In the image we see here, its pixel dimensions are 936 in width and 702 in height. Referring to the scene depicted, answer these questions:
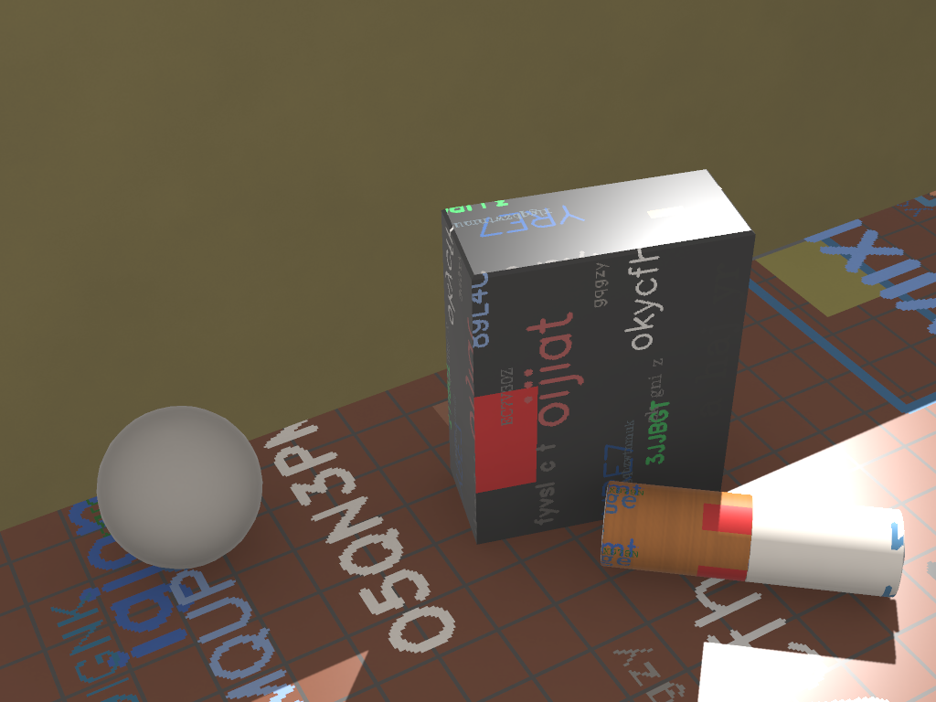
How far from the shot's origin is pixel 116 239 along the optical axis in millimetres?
528

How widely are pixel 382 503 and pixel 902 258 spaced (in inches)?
7.67

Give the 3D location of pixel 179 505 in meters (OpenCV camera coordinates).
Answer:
(-0.067, 0.036, 0.318)

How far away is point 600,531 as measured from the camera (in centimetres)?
35.0

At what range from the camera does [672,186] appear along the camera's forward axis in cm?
32.1

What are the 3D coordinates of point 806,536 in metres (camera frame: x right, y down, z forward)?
(0.079, 0.043, 0.322)

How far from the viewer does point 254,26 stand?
507 mm

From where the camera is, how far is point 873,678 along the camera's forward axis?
1.027ft

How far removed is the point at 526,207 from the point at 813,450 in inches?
4.54

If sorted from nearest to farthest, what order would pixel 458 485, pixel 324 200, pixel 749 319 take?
pixel 458 485
pixel 749 319
pixel 324 200

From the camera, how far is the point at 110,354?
55.5 cm

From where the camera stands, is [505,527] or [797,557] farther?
[505,527]

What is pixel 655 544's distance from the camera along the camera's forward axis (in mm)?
326

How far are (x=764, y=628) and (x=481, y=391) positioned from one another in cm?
8.8

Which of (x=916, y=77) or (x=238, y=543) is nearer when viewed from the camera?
(x=238, y=543)

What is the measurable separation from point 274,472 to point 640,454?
0.326 feet

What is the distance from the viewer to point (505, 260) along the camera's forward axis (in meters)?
0.30
